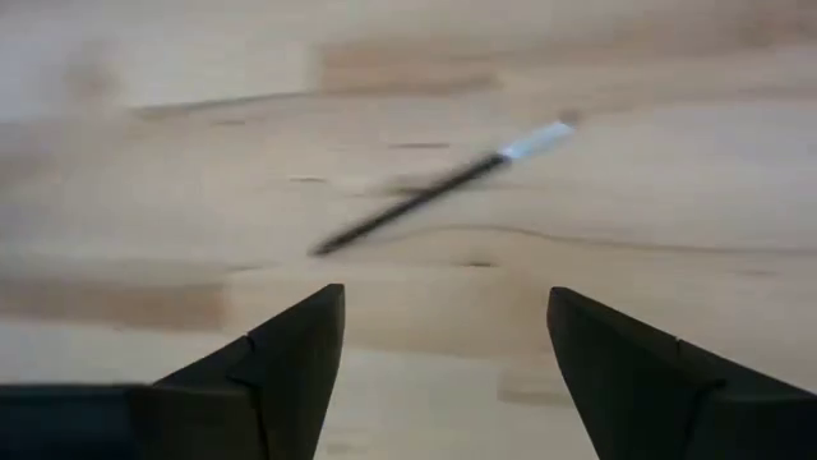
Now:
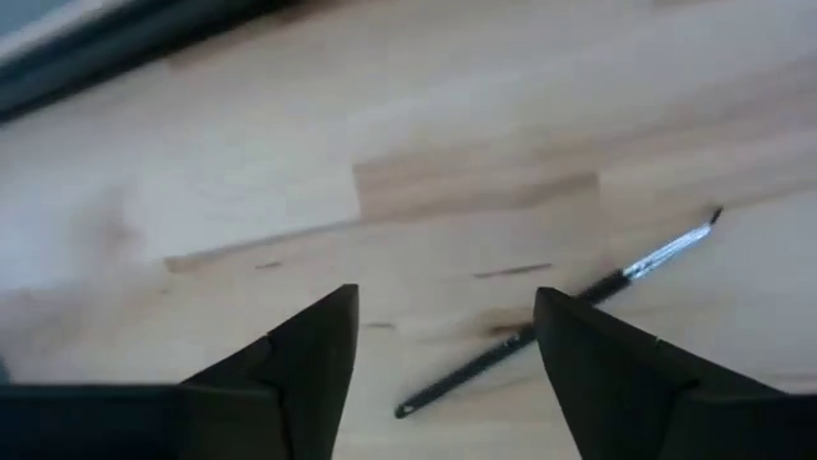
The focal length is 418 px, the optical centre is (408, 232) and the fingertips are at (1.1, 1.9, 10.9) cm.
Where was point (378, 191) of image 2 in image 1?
[330, 70]
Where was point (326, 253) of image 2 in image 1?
[280, 117]
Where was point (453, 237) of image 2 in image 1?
[381, 114]
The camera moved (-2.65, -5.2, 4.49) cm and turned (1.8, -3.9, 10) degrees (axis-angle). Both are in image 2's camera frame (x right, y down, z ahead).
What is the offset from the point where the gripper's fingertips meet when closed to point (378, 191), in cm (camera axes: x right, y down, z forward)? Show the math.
In image 1: (330, 70)
Lens distortion: small
With the camera's turn undone = (330, 70) rotated by (-1.8, 3.9, -10) degrees = (335, 100)
Shift in y = 100 - 191 = -91 px
Pixels from centre = 100 - 232 = -132 px
Depth = (focal length * move down - pixels from centre * move ahead) / shift = (418 * (-5.2) - (-132) * 4.49) / (-91) = (-2173.6 - (-592.68)) / (-91) = -1580.92 / (-91) = 17.4 cm
Right of the camera = (x - centre x) * depth / focal length = (378 - 408) * 17.4 / 418 = -1.2 cm
Down from the camera = (y - centre y) * depth / focal length = (191 - 232) * 17.4 / 418 = -1.7 cm
From the fingertips = (right, down, depth) - fingertips = (-1.2, -1.7, 17.4) - (1.1, 1.9, 10.9) = (-2.3, -3.6, 6.5) cm
Is that point where the fingertips would close? no
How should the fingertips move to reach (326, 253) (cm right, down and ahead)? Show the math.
In image 1: (280, 117)
Lens distortion: small
With the camera's turn undone = (280, 117) rotated by (-1.8, 3.9, -10) degrees = (295, 154)
Shift in y = 154 - 253 = -99 px
Pixels from centre = 154 - 232 = -78 px
Depth = (focal length * move down - pixels from centre * move ahead) / shift = (418 * (-5.2) - (-78) * 4.49) / (-99) = (-2173.6 - (-350.22)) / (-99) = -1823.38 / (-99) = 18.4 cm
Right of the camera = (x - centre x) * depth / focal length = (326 - 408) * 18.4 / 418 = -3.6 cm
Down from the camera = (y - centre y) * depth / focal length = (253 - 232) * 18.4 / 418 = 0.9 cm
From the fingertips = (right, down, depth) - fingertips = (-3.6, 0.9, 18.4) - (1.1, 1.9, 10.9) = (-4.7, -1.0, 7.5) cm
Is that point where the fingertips would close? no
